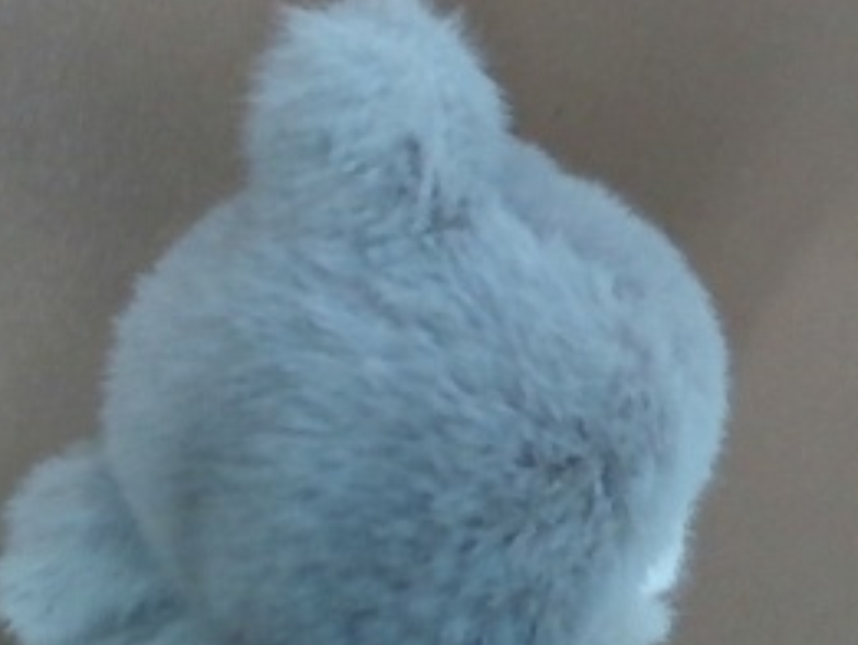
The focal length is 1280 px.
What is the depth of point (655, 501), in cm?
12.1
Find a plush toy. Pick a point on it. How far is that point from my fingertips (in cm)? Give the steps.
Where the fingertips would meet: at (409, 623), depth ~ 16.4 cm
Plush toy: at (389, 482), depth ~ 11.3 cm
Ahead = object depth - fingertip depth = 11.3 - 16.4 = -5.1 cm
Right of the fingertips ~ 0.2 cm
Down from the fingertips ~ -3.1 cm
Distance = sqrt(ahead**2 + right**2 + down**2) = sqrt((-5.1)**2 + 0.2**2 + (-3.1)**2) = 6.0 cm
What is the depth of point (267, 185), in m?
0.127
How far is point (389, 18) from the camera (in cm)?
14.7
